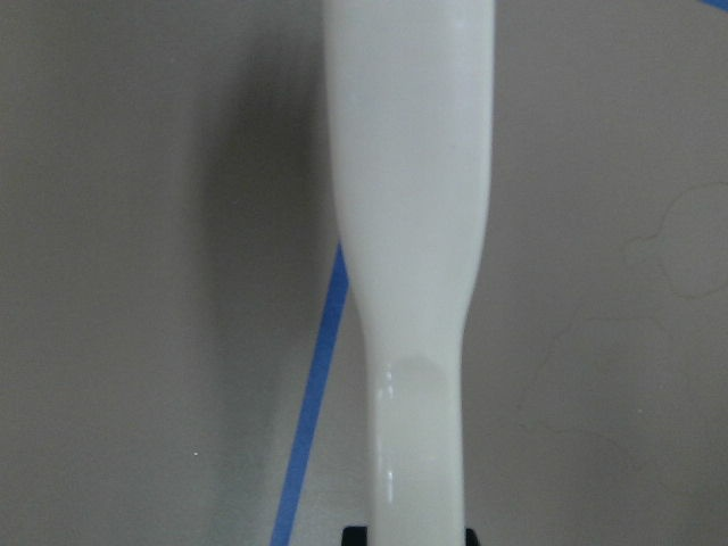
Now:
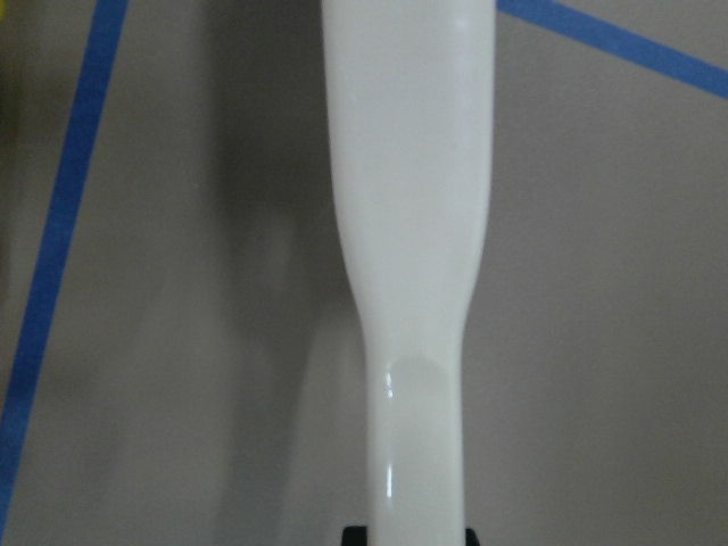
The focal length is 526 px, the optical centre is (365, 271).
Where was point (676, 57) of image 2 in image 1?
out of view
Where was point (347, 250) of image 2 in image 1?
moved
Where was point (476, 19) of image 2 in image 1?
moved
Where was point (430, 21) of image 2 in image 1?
moved
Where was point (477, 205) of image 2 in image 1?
moved
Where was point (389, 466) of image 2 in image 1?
moved
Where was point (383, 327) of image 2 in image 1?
moved
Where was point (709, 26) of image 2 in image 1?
out of view
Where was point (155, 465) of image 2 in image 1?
out of view
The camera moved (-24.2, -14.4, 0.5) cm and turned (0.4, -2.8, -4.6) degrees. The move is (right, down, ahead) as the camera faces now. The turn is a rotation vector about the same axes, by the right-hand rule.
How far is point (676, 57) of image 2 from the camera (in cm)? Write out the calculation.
Same point in image 1: out of view, so can't triangulate
Depth by eye ≈ 20.3 cm
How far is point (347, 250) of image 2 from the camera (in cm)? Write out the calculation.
Same point in image 1: it moved, so can't triangulate
Depth by eye ≈ 11.6 cm
